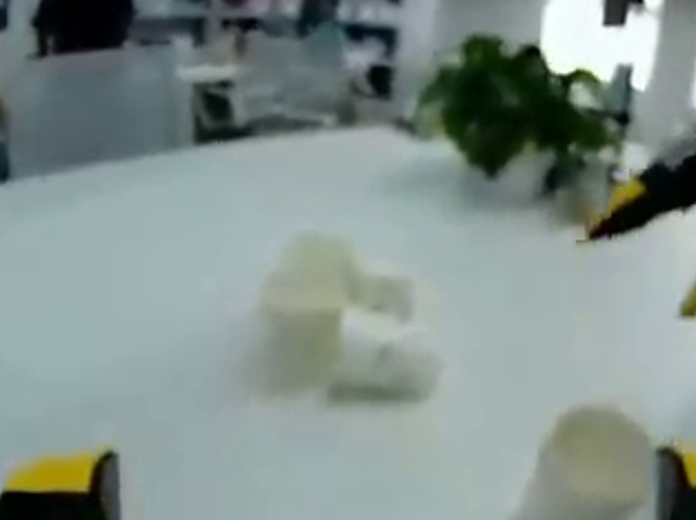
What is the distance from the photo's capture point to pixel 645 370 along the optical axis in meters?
0.42

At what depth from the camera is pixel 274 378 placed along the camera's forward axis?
403 millimetres

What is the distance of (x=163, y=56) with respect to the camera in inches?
40.13

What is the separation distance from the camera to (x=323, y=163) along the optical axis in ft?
3.32

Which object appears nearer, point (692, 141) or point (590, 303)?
point (692, 141)

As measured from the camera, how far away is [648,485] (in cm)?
19.6

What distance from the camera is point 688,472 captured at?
7.8 centimetres

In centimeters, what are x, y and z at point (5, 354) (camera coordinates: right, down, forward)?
(-34.9, 9.6, 38.2)

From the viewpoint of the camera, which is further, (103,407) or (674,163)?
(103,407)

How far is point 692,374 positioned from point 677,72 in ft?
17.48

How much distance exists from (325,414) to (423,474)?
95 millimetres

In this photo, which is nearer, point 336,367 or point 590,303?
point 336,367

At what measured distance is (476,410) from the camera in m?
0.38

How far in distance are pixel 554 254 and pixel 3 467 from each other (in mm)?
725

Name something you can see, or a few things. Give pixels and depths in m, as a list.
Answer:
- potted plant (514, 96): 0.717 m
- single pale paper cup (588, 474): 0.210 m

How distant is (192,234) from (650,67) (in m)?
5.53

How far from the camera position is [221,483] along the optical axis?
0.30 meters

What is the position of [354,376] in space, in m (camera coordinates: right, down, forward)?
(0.005, 0.093, 0.369)
